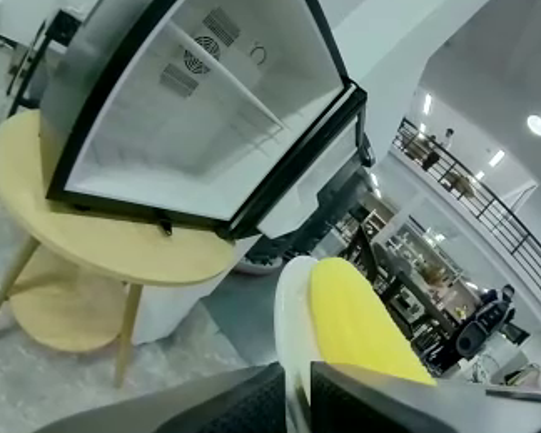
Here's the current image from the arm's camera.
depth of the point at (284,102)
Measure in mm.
approximately 584 mm
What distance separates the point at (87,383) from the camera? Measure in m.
approximately 0.668 m
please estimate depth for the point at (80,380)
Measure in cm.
approximately 65.9 cm
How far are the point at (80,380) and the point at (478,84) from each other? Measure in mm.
approximately 6857 mm
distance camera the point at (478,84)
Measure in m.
approximately 4.017 m
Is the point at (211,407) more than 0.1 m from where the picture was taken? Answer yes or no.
no
